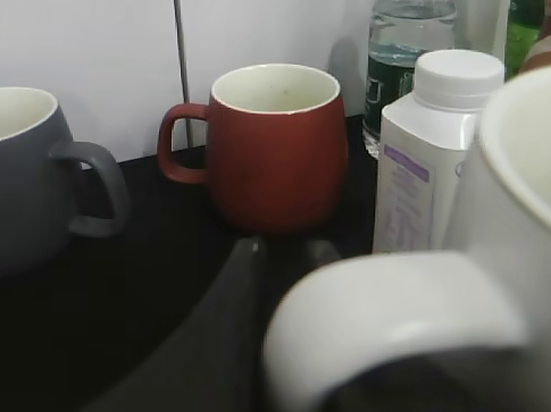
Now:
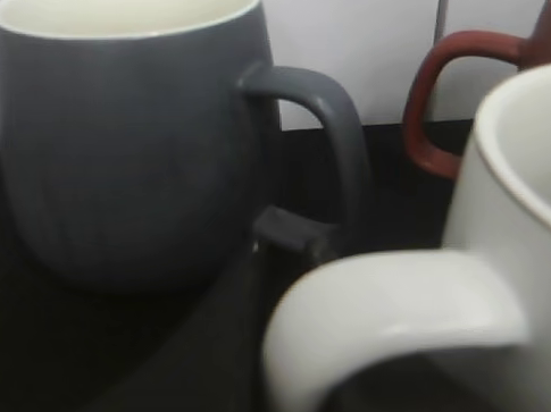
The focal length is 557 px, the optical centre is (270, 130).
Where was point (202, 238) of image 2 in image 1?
[41, 239]
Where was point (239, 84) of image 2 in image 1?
[49, 155]
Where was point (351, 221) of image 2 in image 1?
[119, 216]
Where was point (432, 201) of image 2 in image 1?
[181, 198]
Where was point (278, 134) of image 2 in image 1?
[80, 176]
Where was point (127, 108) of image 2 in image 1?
out of view
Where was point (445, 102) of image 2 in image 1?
[198, 135]
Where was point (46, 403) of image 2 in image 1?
out of view
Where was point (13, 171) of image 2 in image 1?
out of view
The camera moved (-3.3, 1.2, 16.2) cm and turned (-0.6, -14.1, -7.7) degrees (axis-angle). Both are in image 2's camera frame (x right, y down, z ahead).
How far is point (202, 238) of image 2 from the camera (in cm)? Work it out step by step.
In image 1: (41, 239)
Lens distortion: small
With the camera's turn undone = (41, 239) rotated by (0.6, 14.1, 7.7) degrees = (178, 205)
Disparity in y = 205 - 238 = -33 px
Pixels from centre = 205 - 130 = 75 px
Depth = (focal length * move down - pixels from centre * move ahead) / disparity = (557 * 1.2 - 75 * 16.2) / (-33) = (668.4 - 1215) / (-33) = -546.6 / (-33) = 16.6 cm
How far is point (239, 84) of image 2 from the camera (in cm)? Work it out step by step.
In image 1: (49, 155)
Lens distortion: small
With the camera's turn undone = (49, 155) rotated by (0.6, 14.1, 7.7) degrees = (195, 129)
Disparity in y = 129 - 84 = 45 px
Pixels from centre = 129 - 130 = -1 px
Depth = (focal length * move down - pixels from centre * move ahead) / disparity = (557 * 1.2 - (-1) * 16.2) / 45 = (668.4 - (-16.2)) / 45 = 684.6 / 45 = 15.2 cm
